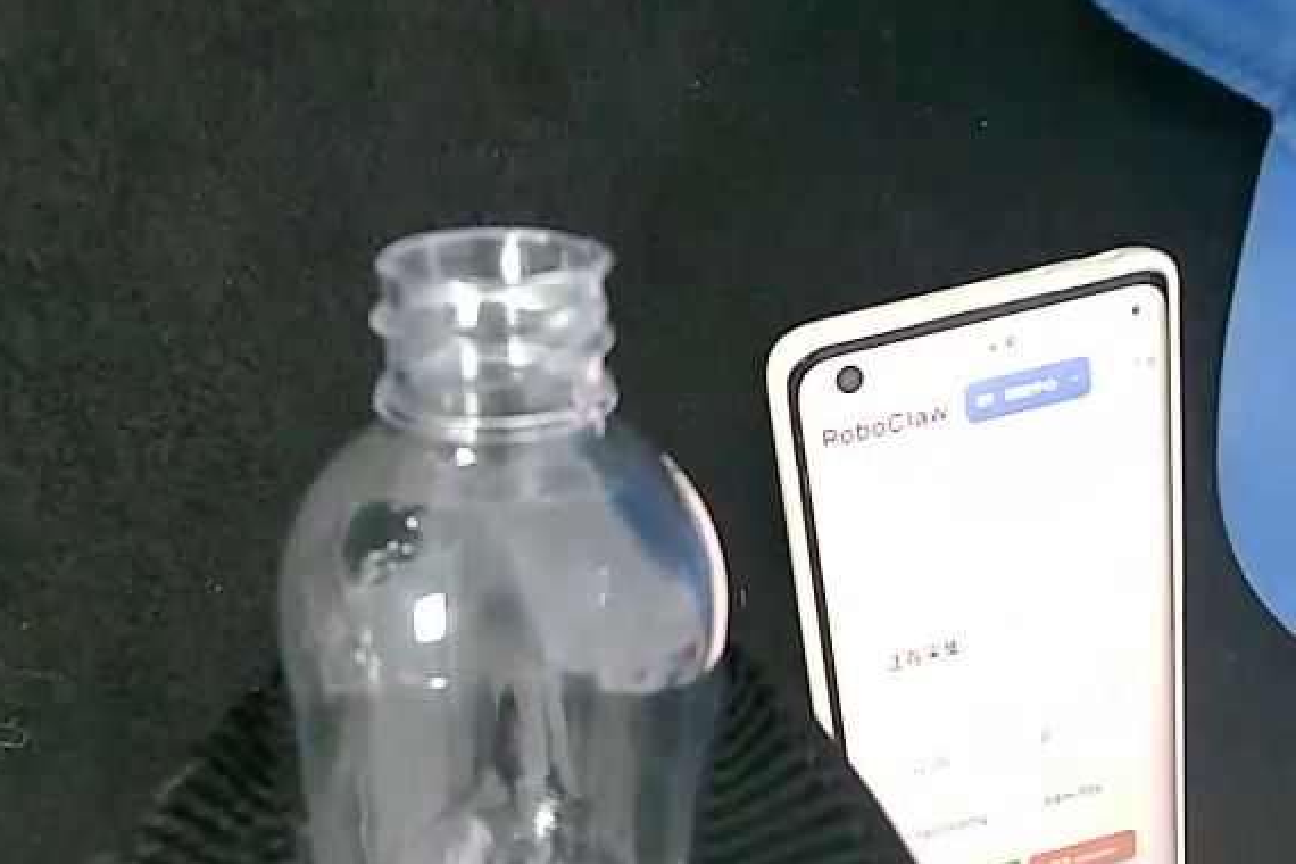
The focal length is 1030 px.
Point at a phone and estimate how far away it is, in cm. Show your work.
Location: (990, 633)
Edge pixels: (807, 673), (1183, 619)
Apparent size = √((1183 - 807)² + (673 - 619)²) = 380 px
Actual size ≈ 7.8 cm
Depth = focal length · actual size / apparent size = 1030 · 7.8 / 380 = 21.1 cm
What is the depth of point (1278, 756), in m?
0.227
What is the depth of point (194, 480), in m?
0.184
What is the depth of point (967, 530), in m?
0.197
